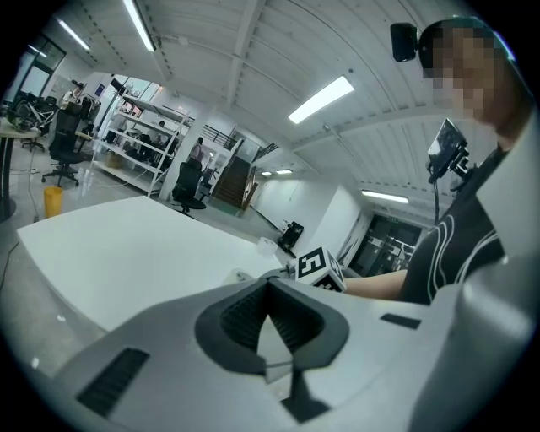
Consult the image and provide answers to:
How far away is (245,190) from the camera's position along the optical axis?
5.300 meters

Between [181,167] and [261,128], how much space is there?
2025 millimetres

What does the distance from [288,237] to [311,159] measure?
229.6 cm

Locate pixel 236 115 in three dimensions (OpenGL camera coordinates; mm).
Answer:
(-774, 2369, -2468)

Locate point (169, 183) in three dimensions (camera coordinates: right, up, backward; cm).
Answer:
(-225.1, 73.6, -237.2)

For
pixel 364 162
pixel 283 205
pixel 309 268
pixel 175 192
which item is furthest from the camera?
pixel 283 205

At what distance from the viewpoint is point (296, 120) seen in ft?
5.396

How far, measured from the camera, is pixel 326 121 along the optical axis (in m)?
1.778

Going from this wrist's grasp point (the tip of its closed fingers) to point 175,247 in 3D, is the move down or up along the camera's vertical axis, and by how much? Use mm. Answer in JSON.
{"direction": "down", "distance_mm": 45}

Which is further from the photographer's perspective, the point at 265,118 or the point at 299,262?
the point at 265,118

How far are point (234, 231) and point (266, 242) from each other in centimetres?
249.6

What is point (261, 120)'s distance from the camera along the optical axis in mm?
2645

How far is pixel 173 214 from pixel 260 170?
211.98 inches

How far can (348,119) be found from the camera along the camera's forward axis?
1459 mm

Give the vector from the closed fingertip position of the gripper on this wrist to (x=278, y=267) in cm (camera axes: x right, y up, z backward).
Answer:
(3.0, -18.5, -45.2)

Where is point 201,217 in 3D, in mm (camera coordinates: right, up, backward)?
(-1505, -21, -2598)

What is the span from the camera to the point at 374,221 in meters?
3.657

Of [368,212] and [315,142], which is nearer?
[315,142]

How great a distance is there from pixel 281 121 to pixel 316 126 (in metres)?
0.815

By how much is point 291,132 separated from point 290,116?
3.748ft

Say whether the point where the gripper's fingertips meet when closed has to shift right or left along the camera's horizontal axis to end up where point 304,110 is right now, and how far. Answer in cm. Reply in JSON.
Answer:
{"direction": "right", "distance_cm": 45.1}

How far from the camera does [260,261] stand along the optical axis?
556 millimetres

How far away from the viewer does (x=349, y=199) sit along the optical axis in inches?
120.50

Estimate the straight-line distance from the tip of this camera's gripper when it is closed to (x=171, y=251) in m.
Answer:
0.366

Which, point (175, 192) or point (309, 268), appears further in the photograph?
point (175, 192)

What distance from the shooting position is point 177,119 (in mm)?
1921

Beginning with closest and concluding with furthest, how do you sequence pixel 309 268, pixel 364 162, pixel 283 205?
pixel 309 268
pixel 364 162
pixel 283 205
